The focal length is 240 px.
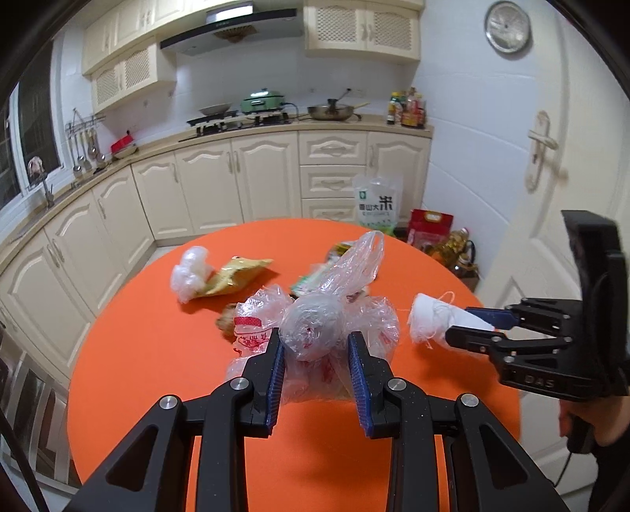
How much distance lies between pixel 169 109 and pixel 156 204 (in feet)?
3.216

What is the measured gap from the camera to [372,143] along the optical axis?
4.599ft

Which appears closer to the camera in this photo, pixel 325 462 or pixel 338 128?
pixel 325 462

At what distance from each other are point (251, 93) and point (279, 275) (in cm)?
201.8

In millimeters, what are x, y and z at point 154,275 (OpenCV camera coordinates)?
(-300, 5, 398)

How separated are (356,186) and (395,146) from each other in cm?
38.1

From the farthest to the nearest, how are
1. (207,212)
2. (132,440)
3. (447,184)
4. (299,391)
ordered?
(207,212)
(447,184)
(299,391)
(132,440)

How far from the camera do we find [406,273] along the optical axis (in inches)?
14.92

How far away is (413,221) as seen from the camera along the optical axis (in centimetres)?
129.9

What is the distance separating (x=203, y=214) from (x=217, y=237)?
1462 millimetres

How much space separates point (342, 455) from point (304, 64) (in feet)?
7.411

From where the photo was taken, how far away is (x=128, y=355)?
0.868 ft

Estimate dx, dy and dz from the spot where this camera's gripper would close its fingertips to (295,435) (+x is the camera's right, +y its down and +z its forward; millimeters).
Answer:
(-18, 121, 72)

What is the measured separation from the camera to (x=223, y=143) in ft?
4.622

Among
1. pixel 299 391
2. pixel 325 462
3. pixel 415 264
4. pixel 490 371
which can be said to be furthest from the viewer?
pixel 415 264

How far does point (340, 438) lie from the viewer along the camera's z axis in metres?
0.197

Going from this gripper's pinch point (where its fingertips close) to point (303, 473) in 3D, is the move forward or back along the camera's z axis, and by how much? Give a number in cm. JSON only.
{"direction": "forward", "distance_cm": 4.2}

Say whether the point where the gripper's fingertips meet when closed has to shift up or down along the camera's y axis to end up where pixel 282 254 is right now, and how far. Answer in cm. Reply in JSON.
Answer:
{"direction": "up", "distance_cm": 6.7}

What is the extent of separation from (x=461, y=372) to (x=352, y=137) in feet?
4.933

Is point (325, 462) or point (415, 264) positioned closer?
point (325, 462)

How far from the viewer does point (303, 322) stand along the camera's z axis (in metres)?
0.114

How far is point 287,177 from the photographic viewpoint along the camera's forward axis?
5.151ft

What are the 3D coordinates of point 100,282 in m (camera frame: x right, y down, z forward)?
(-1.408, 0.060, 1.184)

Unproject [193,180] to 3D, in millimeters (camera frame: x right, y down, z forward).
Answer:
(-872, -666, 1562)

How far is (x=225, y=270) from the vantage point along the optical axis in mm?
361

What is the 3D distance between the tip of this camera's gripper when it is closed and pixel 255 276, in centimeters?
27.1
